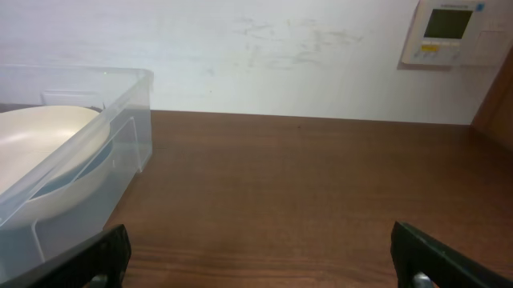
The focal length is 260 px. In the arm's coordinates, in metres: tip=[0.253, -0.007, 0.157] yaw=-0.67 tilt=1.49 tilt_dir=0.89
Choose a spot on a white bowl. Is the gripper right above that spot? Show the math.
White bowl: pixel (38, 128)
Going straight down, the gripper lands: below the image
Error right in the image ≈ -0.317 m
Error up in the image ≈ 0.277 m
Image right, in the arm's axes = (cos(yaw), sin(yaw)) = (cos(-0.67), sin(-0.67)) = (0.784, -0.621)
Image up, in the arm's axes = (-sin(yaw), cos(yaw)) = (0.621, 0.784)
Move = error right · image right + error up · image up = -0.317 · (0.784, -0.621) + 0.277 · (0.621, 0.784) = (-0.077, 0.414) m
New position = tip + move = (0.253, -0.007) + (-0.077, 0.414) = (0.176, 0.407) m
Length of the move = √((-0.077)² + 0.414²) = 0.421 m
Lined up (within 0.02 m)? 0.421 ≥ 0.02, so no
